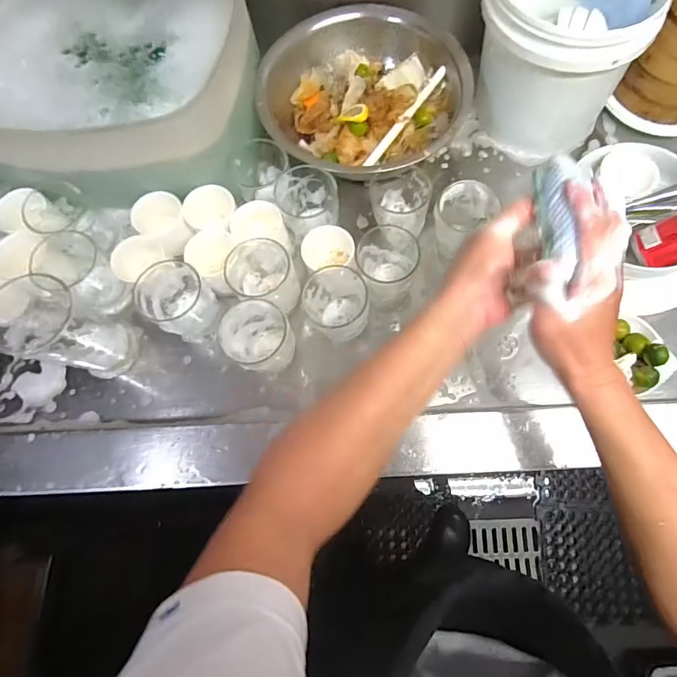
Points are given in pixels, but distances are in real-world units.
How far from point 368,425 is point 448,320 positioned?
0.105 metres

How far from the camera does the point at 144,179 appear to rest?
1.970ft

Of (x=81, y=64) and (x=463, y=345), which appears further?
(x=81, y=64)

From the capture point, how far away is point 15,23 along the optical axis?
60.7cm

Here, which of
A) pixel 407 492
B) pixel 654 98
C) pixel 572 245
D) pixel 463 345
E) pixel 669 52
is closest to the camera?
pixel 572 245

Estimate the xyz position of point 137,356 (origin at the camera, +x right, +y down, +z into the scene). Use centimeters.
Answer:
(-25.6, 2.3, 61.4)

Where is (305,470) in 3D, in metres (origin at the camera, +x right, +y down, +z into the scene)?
(-0.021, 0.098, 0.332)

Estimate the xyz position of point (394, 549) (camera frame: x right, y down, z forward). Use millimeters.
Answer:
(172, 603, 1247)

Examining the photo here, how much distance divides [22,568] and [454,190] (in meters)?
1.053

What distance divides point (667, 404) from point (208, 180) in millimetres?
652

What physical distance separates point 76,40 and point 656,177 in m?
0.798

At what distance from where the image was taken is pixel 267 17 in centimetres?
72.9

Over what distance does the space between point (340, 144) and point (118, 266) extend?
1.092 feet

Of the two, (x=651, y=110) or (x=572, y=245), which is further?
(x=651, y=110)

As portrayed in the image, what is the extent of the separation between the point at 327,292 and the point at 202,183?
0.226m

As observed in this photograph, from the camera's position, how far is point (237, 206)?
596 mm

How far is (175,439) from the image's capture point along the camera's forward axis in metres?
0.563

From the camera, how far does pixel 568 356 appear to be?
320mm

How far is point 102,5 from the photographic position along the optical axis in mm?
636

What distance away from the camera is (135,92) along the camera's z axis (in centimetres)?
59.1

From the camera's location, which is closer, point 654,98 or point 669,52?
point 669,52

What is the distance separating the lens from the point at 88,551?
1017 mm

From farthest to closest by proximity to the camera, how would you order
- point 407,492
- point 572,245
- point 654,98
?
point 407,492 → point 654,98 → point 572,245
